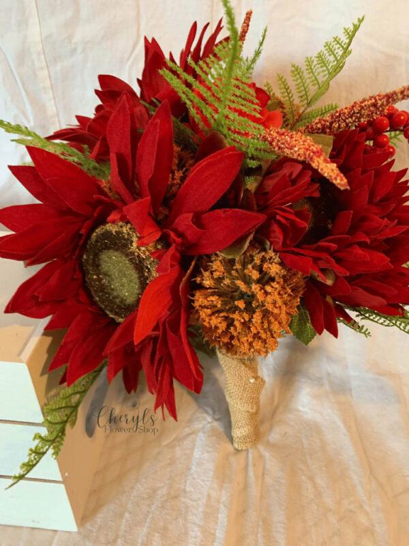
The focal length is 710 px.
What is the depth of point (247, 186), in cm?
49.0
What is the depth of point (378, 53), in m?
0.633
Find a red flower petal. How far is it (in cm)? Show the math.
Position in the image: (155, 155)
Opposite edges: (154, 210), (162, 102)
Span in the image = √((162 − 154)² + (210 − 102)²) = 108 px
Real span ≈ 7.1 cm
Distance from the camera = focal length × real span ÷ span in the image = 710 × 7.1 ÷ 108 = 46.7 cm
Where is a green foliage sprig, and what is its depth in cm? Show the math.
Position in the image: (58, 422)
Opposite edges: (7, 489), (104, 362)
Span in the image = √((104 − 7)² + (489 − 362)²) = 160 px
Real span ≈ 12.2 cm
Distance from the camera = focal length × real span ÷ span in the image = 710 × 12.2 ÷ 160 = 54.1 cm
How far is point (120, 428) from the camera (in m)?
0.682
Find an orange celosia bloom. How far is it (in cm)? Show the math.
Position in the image: (247, 300)
Opposite edges: (205, 336), (285, 266)
Span in the image = √((285 − 205)² + (336 − 266)²) = 106 px
Real span ≈ 7.6 cm
Distance from the camera = focal length × real span ÷ span in the image = 710 × 7.6 ÷ 106 = 50.9 cm
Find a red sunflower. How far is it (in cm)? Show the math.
Position in the image: (179, 251)
Opposite edges: (157, 404), (165, 101)
Span in the image = √((165 − 157)² + (404 − 101)²) = 303 px
Real span ≈ 20.3 cm
Distance from the camera = focal length × real span ÷ span in the image = 710 × 20.3 ÷ 303 = 47.6 cm
